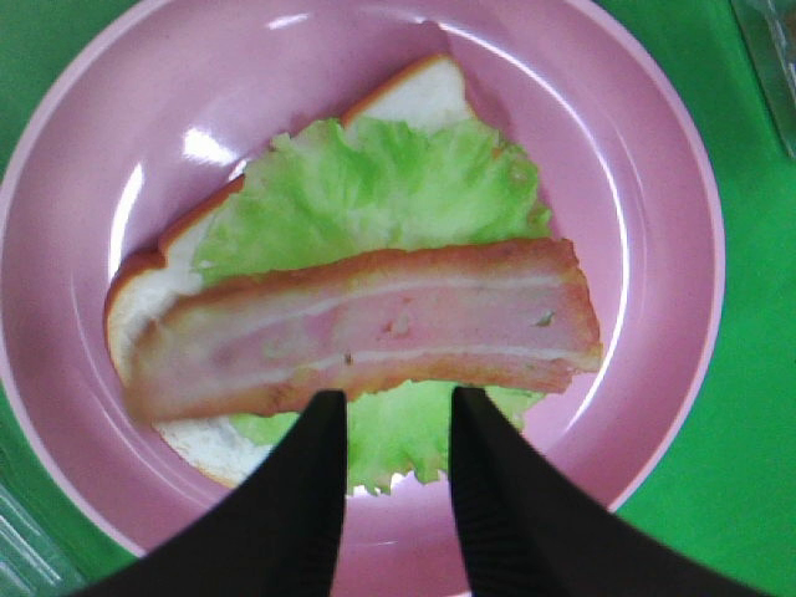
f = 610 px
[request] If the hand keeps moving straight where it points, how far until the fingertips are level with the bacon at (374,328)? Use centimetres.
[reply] Approximately 5.7 centimetres.
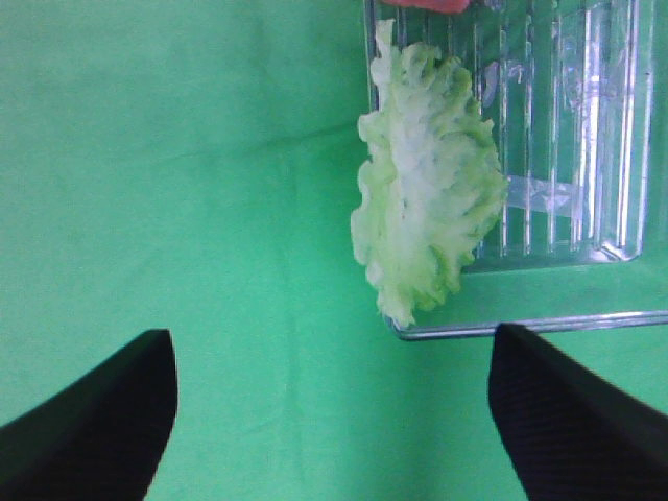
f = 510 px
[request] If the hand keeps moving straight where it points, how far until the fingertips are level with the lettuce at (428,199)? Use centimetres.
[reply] Approximately 11.5 centimetres.
